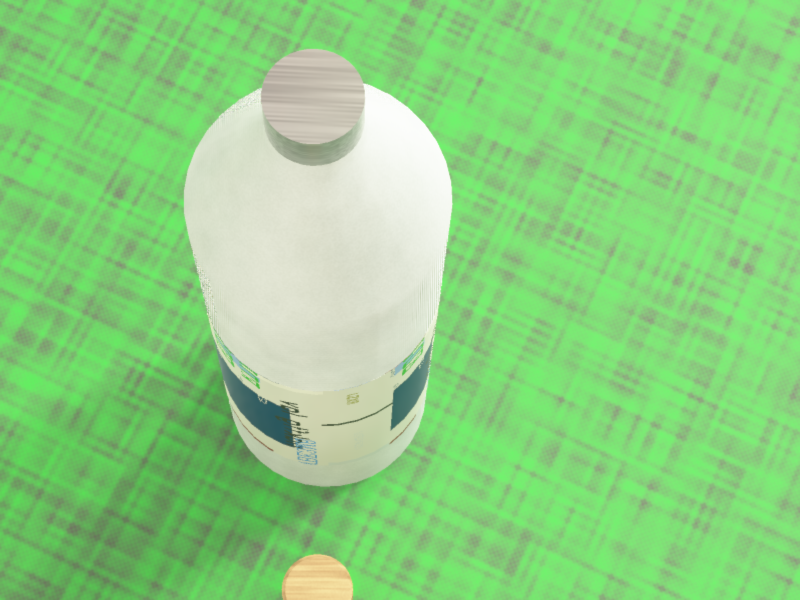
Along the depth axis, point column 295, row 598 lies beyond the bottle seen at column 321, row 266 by 139 millimetres.
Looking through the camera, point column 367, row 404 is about 686 millimetres away.
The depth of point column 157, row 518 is 796 millimetres.
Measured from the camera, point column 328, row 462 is 760 millimetres away.
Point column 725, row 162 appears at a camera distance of 857 millimetres.
